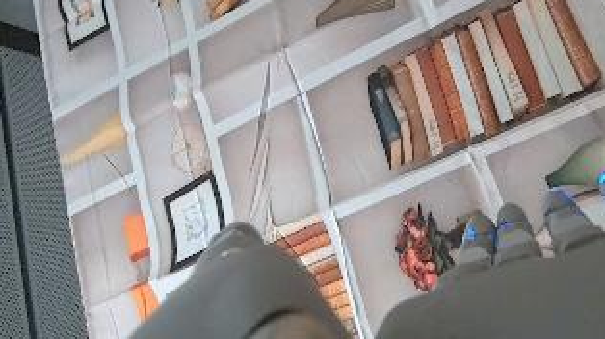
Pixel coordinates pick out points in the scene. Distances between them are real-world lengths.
**Compute the norm of the vector from the spot at pixel (455,45) to the spot at pixel (384,87).**
Roughly 4.0 in in a straight line.

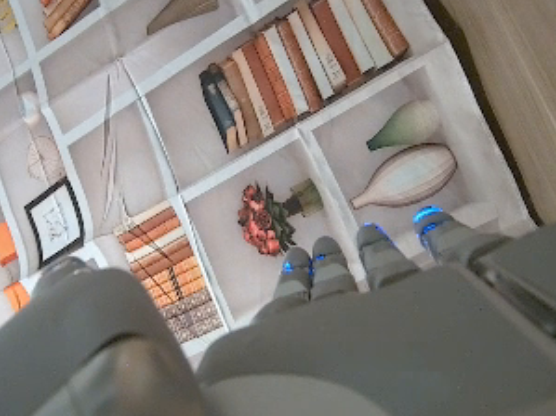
**Compute the norm of the vector from the spot at pixel (75,136) to the spot at pixel (432,23).**
Roughly 20.4 in in a straight line.

